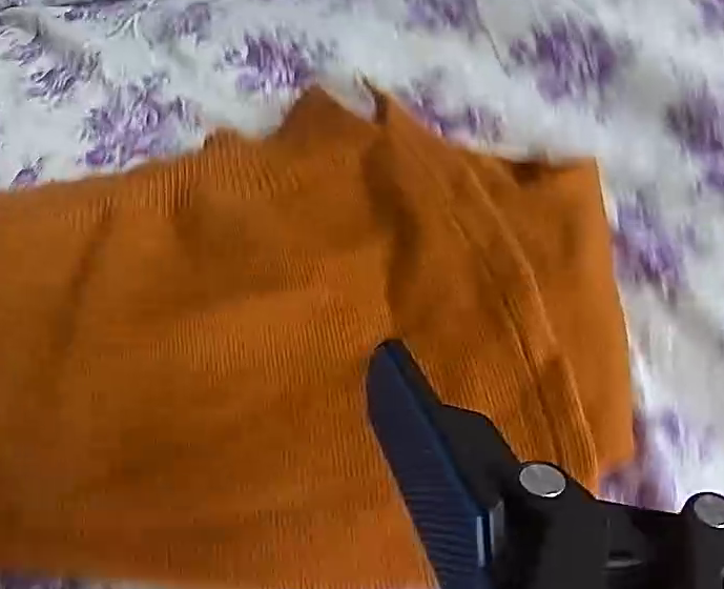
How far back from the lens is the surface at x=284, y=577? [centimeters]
16.4 cm
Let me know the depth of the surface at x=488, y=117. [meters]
0.286 m
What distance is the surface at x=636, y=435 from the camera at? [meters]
0.185 m
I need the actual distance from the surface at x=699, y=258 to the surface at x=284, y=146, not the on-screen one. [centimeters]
18.2 cm
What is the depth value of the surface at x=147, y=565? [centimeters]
16.9 cm
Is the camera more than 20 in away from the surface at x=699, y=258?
No
